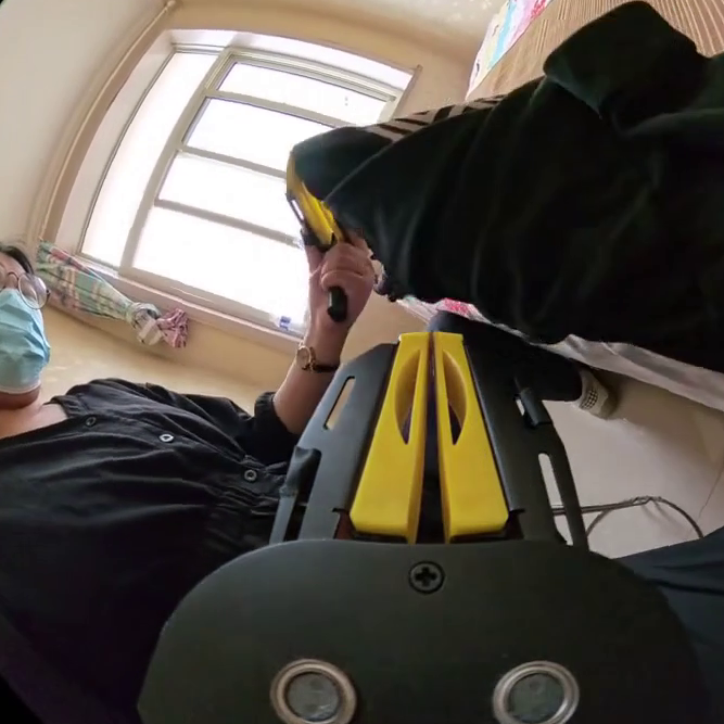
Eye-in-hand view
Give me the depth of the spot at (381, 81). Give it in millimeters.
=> Its depth is about 1491mm.
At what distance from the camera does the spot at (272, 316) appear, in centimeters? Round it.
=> The depth is 180cm.
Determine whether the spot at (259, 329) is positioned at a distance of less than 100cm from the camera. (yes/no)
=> No
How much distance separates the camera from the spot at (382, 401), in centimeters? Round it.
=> Looks like 9cm.
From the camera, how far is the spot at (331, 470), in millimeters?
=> It's about 74mm away.
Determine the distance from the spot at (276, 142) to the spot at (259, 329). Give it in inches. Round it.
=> I'd say 47in.
